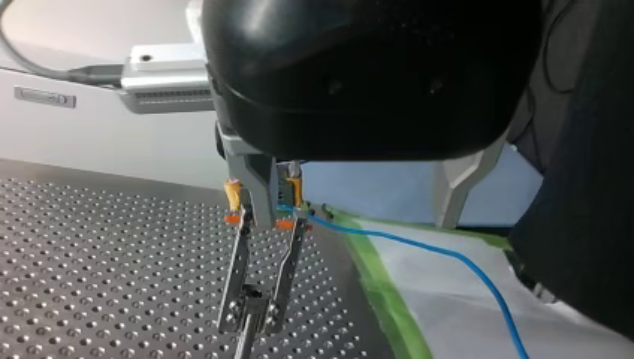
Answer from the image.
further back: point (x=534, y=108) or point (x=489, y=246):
point (x=534, y=108)
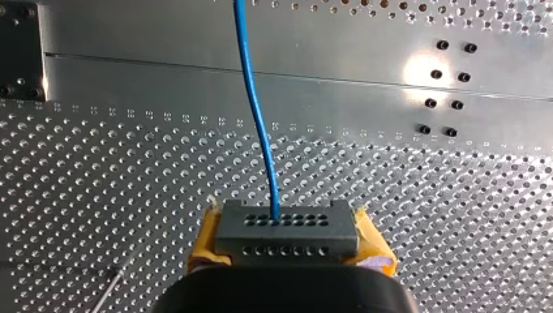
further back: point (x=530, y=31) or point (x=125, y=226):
point (x=125, y=226)
